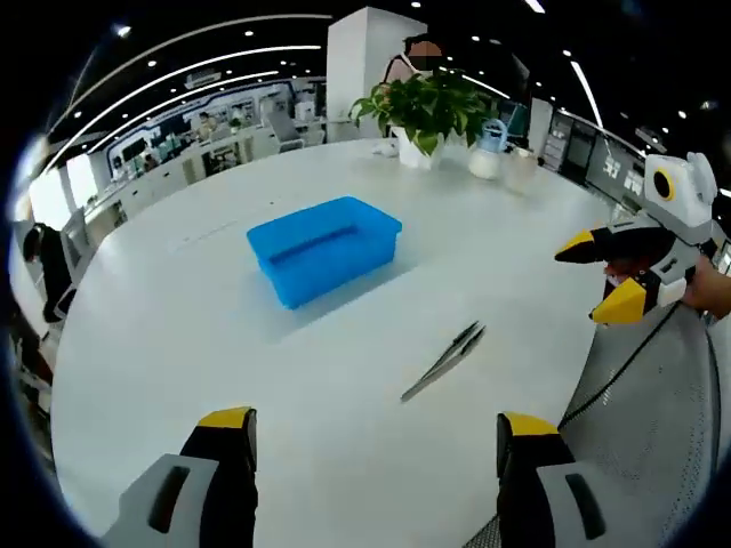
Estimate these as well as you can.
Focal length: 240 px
Operator: Based on this photo, what's the distance between the surface at x=493, y=400 and the surface at x=545, y=262 in millimeters? Don't use digits.
Robot: Two hundred ninety-six millimetres.
Operator: distance camera the surface at x=493, y=400
In millimeters, please. Don't use digits.
Robot: One hundred ninety-six millimetres.
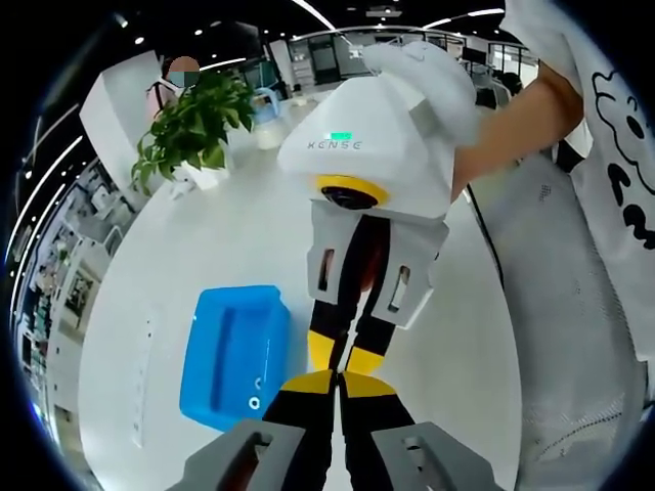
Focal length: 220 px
Operator: Based on this photo, what's the distance between the surface at x=237, y=361 and the surface at x=343, y=183 in millimeters? Don't use digits.
Robot: Two hundred seventy-three millimetres.
Operator: distance camera the surface at x=304, y=344
In millimeters, please. Don't use digits.
Robot: Two hundred fifty-one millimetres.
